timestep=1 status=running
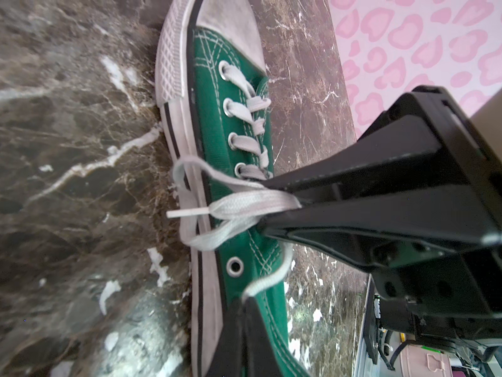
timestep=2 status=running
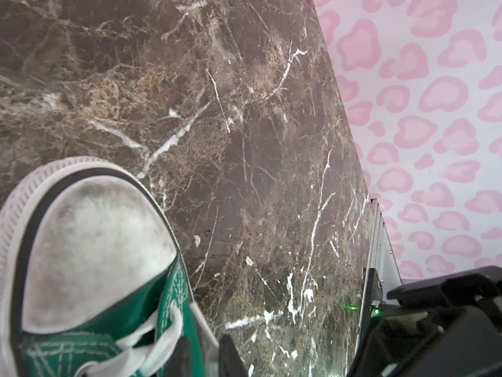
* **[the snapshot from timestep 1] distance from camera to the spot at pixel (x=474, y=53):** 20.7 inches
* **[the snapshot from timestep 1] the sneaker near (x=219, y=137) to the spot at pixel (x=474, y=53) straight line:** 29.1 inches
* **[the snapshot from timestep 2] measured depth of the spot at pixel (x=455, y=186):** 27.1 inches
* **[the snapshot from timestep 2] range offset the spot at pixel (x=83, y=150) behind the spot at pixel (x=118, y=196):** 1.1 inches
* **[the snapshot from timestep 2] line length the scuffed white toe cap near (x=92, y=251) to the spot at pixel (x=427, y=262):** 36.4 inches
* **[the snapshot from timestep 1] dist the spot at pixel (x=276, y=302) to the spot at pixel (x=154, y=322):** 2.7 inches
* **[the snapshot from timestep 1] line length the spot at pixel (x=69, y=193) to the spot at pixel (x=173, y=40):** 3.5 inches
